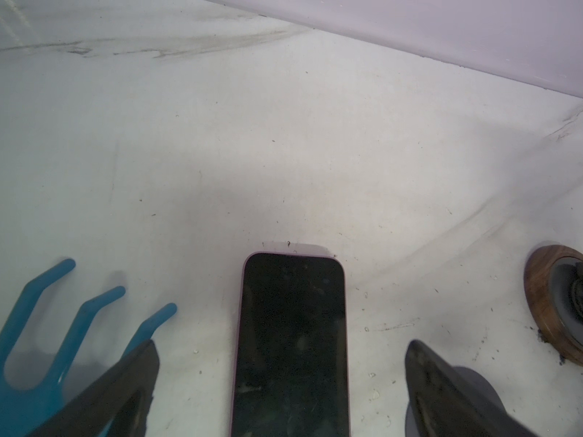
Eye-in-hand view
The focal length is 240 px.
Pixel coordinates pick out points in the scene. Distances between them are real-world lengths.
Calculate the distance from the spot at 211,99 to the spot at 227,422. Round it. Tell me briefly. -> Approximately 22 centimeters.
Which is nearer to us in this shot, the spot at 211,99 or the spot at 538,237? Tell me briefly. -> The spot at 211,99 is closest.
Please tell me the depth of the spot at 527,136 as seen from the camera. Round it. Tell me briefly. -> Maybe 28 centimeters.
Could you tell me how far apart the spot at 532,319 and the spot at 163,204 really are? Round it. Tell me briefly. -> Approximately 30 centimeters.
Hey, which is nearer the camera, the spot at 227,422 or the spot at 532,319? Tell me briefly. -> Looks like the spot at 227,422.
